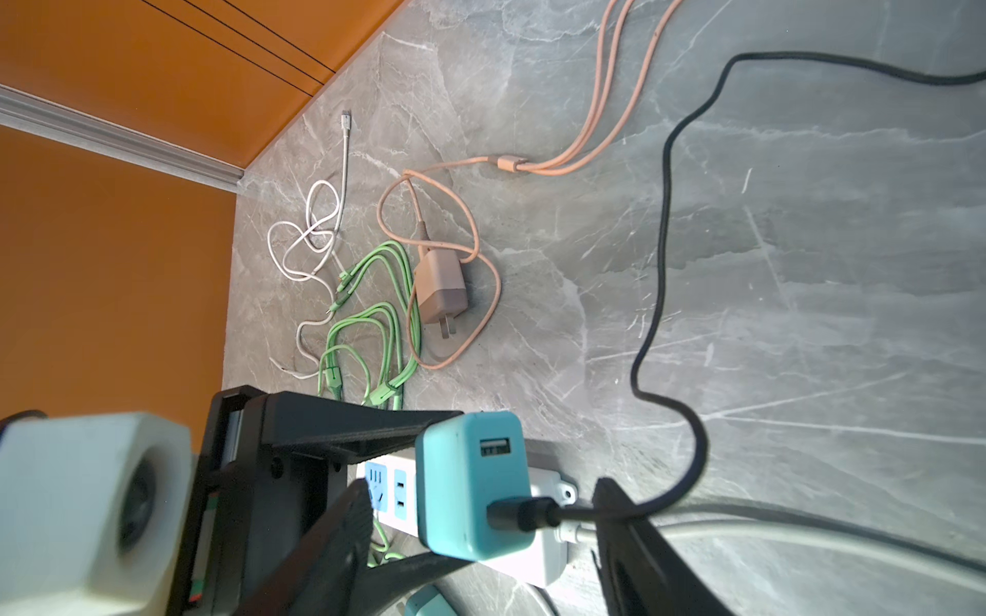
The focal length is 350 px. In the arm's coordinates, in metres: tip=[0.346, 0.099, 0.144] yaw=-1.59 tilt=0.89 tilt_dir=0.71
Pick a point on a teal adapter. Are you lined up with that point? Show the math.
Teal adapter: pixel (470, 454)
Going straight down, the gripper lands at: (535, 474)
Error right in the image ≈ -0.014 m
Error up in the image ≈ 0.007 m
Image right, in the arm's axes = (cos(yaw), sin(yaw)) = (cos(-1.59), sin(-1.59)) = (-0.019, -1.000)
Image up, in the arm's axes = (-sin(yaw), cos(yaw)) = (1.000, -0.019)
Move = error right × image right + error up × image up = -0.014 × (-0.019, -1.000) + 0.007 × (1.000, -0.019) = (0.007, 0.014) m
Target = tip + move = (0.346, 0.099) + (0.007, 0.014) = (0.353, 0.113) m
Distance to move = √(0.007² + 0.014²) = 0.016 m
Lined up (within 0.02 m)? 0.016 < 0.02, so yes
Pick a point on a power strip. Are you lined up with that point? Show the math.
Power strip: pixel (535, 565)
Going straight down, the gripper lands at: (535, 474)
Error right in the image ≈ -0.048 m
Error up in the image ≈ -0.071 m
Image right, in the arm's axes = (cos(yaw), sin(yaw)) = (cos(-1.59), sin(-1.59)) = (-0.019, -1.000)
Image up, in the arm's axes = (-sin(yaw), cos(yaw)) = (1.000, -0.019)
Move = error right × image right + error up × image up = -0.048 × (-0.019, -1.000) + (-0.071) × (1.000, -0.019) = (-0.070, 0.049) m
Target = tip + move = (0.346, 0.099) + (-0.070, 0.049) = (0.276, 0.148) m
Distance to move = √((-0.070)² + 0.049²) = 0.085 m
Lined up (within 0.02 m)? 0.085 ≥ 0.02, so no
